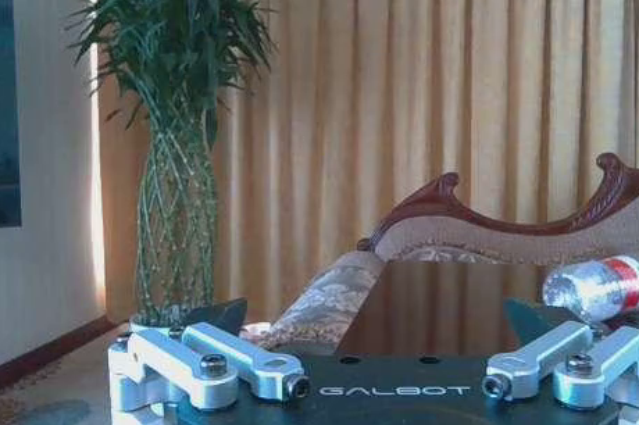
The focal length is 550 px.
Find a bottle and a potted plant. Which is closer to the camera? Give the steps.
Bottle: at (604, 289), depth ≈ 56.5 cm
Potted plant: at (175, 22), depth ≈ 191.8 cm
Depths: 56.5 < 191.8
Closer: bottle
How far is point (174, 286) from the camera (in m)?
2.12
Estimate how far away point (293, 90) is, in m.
2.65
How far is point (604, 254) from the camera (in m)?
1.77
